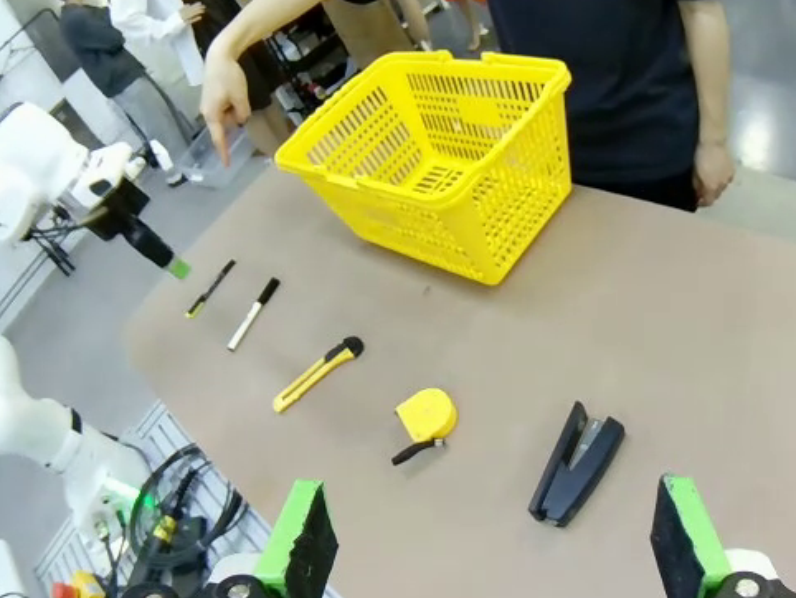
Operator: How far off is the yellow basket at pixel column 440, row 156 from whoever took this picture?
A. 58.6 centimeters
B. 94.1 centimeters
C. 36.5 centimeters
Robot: B. 94.1 centimeters
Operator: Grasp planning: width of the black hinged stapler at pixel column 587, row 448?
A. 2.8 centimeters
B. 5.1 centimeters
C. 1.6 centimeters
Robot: B. 5.1 centimeters
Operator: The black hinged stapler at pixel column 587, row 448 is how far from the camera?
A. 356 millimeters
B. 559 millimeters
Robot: B. 559 millimeters
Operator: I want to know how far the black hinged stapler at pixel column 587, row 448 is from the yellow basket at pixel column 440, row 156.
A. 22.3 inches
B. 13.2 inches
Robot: A. 22.3 inches
